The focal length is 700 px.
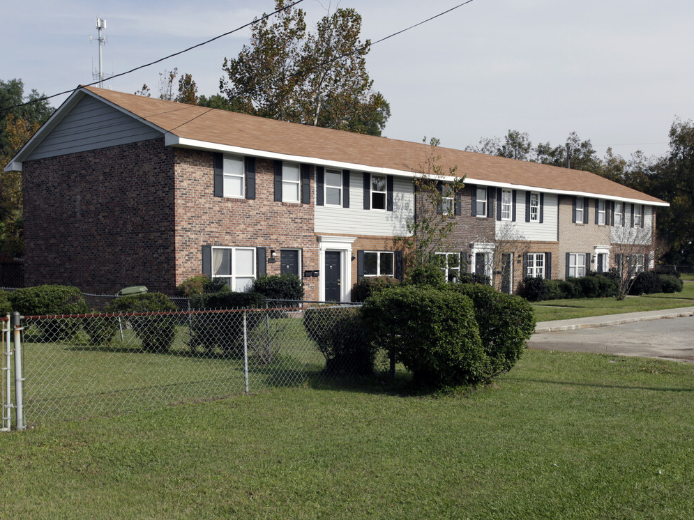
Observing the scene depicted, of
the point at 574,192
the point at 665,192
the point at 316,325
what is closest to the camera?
the point at 316,325

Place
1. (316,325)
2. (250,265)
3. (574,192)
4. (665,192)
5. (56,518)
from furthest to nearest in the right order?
1. (665,192)
2. (574,192)
3. (250,265)
4. (316,325)
5. (56,518)

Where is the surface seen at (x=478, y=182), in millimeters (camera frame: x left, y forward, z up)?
(-5457, 29063, 3239)

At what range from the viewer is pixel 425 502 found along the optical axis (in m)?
5.46

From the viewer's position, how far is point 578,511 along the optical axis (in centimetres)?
522

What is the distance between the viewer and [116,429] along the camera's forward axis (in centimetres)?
763

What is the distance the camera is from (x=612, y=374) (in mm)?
11670

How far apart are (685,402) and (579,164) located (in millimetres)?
65345

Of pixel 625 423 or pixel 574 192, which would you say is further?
pixel 574 192

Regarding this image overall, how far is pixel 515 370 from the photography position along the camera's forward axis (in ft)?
39.0

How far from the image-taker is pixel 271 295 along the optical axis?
20932 mm

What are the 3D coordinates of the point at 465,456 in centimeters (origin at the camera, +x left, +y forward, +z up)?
(-112, 665, -186)

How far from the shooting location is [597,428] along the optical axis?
25.6ft

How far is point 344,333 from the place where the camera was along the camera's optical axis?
1073 cm

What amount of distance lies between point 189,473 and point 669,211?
229 ft

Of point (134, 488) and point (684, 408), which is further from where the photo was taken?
point (684, 408)

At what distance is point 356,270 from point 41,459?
18.7 meters

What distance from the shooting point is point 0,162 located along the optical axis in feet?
155

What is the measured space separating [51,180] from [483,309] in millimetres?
19145

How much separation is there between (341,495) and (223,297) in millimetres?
10024

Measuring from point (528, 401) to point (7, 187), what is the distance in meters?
41.3

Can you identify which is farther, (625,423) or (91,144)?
(91,144)

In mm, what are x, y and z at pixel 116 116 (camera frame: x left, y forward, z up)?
(7230, 21917, 4505)
